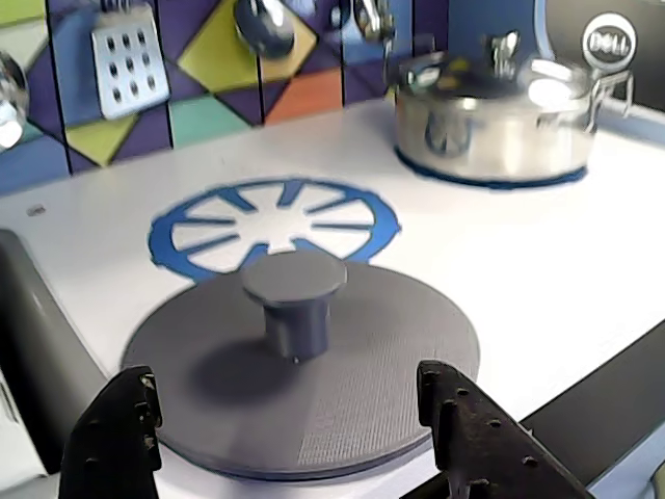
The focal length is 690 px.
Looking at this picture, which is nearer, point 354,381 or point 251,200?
point 354,381

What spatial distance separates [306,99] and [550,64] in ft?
0.51

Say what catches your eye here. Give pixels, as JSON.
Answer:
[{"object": "pale counter", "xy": [552, 282]}, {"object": "dark gray lid", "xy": [343, 384]}]

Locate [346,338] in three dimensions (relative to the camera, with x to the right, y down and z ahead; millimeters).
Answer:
(-3, 26, 189)

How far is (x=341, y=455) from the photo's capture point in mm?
149

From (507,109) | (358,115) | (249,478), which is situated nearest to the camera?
(249,478)

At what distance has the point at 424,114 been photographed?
0.30m

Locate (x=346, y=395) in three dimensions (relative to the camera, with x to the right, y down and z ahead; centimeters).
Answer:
(-0.2, 3.7, 16.7)

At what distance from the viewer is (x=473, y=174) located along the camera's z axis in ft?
0.99

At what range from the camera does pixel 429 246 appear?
0.821 feet

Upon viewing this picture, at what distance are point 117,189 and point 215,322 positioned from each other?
0.15 meters

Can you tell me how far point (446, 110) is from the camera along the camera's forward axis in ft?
0.97

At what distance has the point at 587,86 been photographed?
0.983ft

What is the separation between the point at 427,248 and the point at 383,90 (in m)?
0.23

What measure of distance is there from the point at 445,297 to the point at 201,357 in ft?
0.25

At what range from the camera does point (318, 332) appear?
0.577 ft

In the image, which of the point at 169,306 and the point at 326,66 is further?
the point at 326,66

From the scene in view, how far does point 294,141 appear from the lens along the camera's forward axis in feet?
1.22
